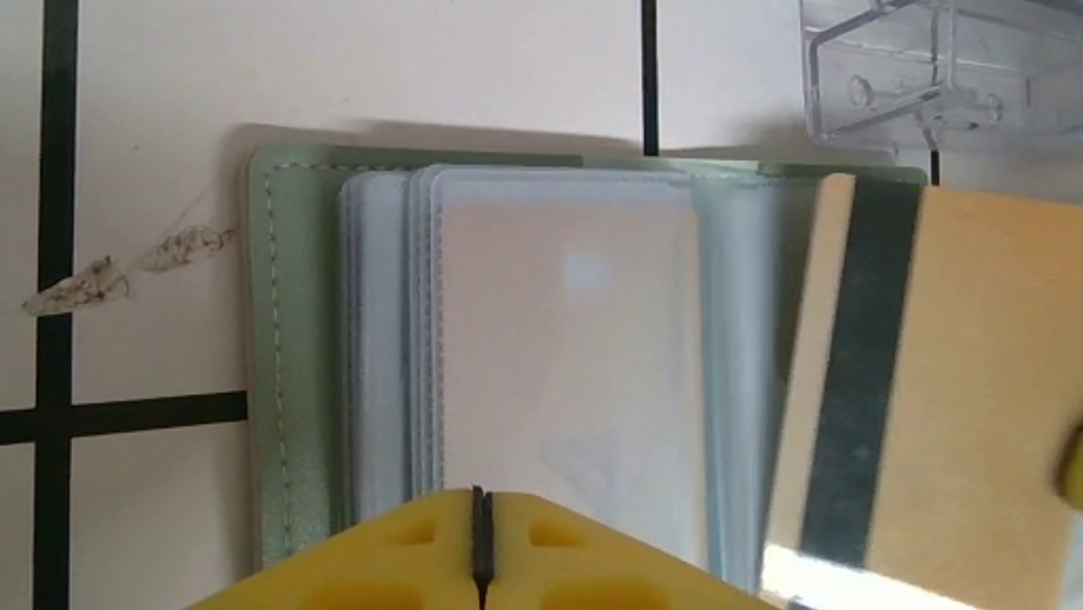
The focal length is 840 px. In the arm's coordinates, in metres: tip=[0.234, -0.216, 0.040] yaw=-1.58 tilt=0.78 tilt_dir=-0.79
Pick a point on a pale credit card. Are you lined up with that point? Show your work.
Pale credit card: at (560, 332)
Spot straight below the gripper: (383, 492)
Gap right in the image: about 0.030 m
Gap up in the image: about 0.021 m
Image right, in the arm's axes = (cos(yaw), sin(yaw)) = (cos(-1.58), sin(-1.58)) = (-0.009, -1.000)
Image up, in the arm's axes = (-sin(yaw), cos(yaw)) = (1.000, -0.009)
Move = gap right * image right + gap up * image up = 0.030 * (-0.009, -1.000) + 0.021 * (1.000, -0.009) = (0.021, -0.030) m
New position = tip + move = (0.234, -0.216) + (0.021, -0.030) = (0.255, -0.246) m
Length of the move = sqrt(0.021^2 + (-0.030)^2) = 0.037 m
Lined up (within 0.02 m)? 0.037 >= 0.02, so no
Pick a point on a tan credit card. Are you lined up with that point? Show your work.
Tan credit card: at (982, 395)
Spot straight below the gripper: (383, 492)
Gap right in the image: about 0.107 m
Gap up in the image: about 0.008 m
Image right, in the arm's axes = (cos(yaw), sin(yaw)) = (cos(-1.58), sin(-1.58)) = (-0.009, -1.000)
Image up, in the arm's axes = (-sin(yaw), cos(yaw)) = (1.000, -0.009)
Move = gap right * image right + gap up * image up = 0.107 * (-0.009, -1.000) + 0.008 * (1.000, -0.009) = (0.007, -0.107) m
New position = tip + move = (0.234, -0.216) + (0.007, -0.107) = (0.241, -0.323) m
Length of the move = sqrt(0.007^2 + (-0.107)^2) = 0.107 m
Lined up (within 0.02 m)? 0.107 >= 0.02, so no
